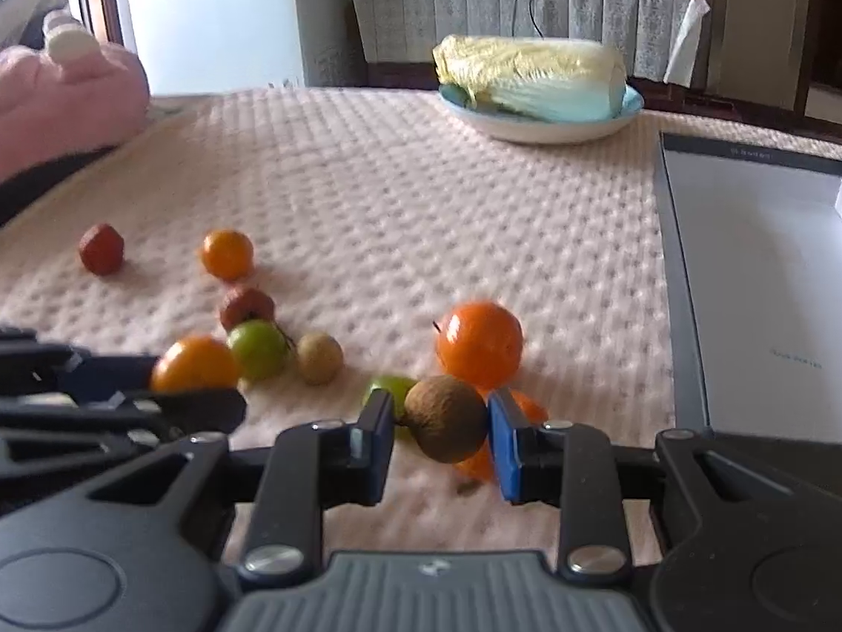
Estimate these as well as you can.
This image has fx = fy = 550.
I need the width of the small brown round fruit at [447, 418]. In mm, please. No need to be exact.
20 mm
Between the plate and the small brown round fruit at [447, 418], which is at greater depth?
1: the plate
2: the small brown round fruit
1: the plate
